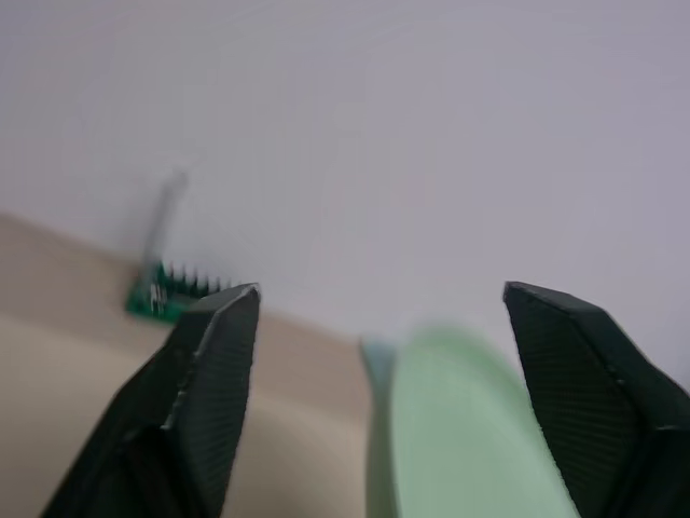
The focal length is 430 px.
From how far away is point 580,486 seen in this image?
0.069 meters

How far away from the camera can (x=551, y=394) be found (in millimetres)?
78

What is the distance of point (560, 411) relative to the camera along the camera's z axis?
7.5 centimetres

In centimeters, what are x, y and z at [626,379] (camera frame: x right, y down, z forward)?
(4.1, 1.7, 6.1)

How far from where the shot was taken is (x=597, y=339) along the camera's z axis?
0.222 feet

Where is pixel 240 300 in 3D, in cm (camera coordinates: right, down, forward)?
(-2.1, 0.8, 8.7)

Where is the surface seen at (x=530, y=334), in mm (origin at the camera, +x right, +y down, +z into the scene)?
(38, 15, 87)

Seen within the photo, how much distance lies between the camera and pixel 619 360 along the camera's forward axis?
0.064m

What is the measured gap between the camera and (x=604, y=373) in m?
0.063

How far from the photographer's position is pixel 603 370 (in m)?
0.064

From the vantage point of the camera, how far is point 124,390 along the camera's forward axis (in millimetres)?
63

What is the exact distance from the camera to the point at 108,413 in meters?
0.060
